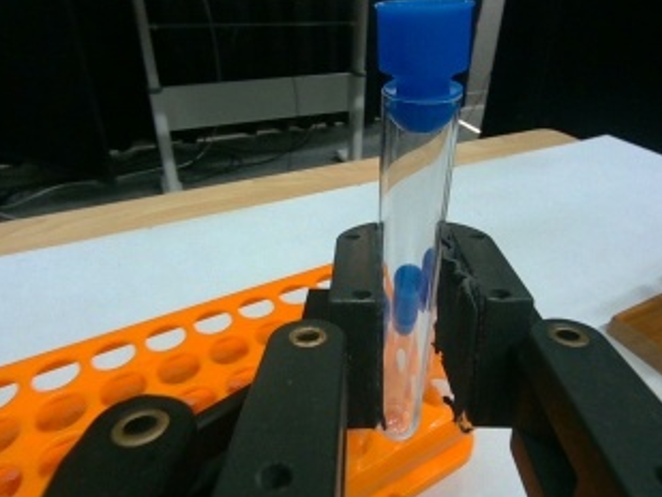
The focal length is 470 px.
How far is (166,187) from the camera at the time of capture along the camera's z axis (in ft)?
5.700

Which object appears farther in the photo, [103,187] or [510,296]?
[103,187]

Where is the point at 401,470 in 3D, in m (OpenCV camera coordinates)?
(0.028, 0.086, 0.178)

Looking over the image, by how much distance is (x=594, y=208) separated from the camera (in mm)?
440

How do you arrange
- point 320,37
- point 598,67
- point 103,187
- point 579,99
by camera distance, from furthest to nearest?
point 320,37, point 103,187, point 579,99, point 598,67

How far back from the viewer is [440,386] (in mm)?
195

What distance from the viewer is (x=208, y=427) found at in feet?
0.226

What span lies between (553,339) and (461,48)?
0.148 feet

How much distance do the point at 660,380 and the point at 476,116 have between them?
2599mm

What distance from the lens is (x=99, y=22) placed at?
1835 millimetres

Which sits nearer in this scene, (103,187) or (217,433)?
(217,433)

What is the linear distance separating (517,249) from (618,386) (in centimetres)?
34.0

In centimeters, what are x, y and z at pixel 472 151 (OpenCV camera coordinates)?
(19.1, -13.1, 61.3)

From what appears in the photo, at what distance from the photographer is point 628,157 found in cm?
55.7

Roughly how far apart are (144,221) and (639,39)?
1.149 metres

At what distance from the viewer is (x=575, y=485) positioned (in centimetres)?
6.2

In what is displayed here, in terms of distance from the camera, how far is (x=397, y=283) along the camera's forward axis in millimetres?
87
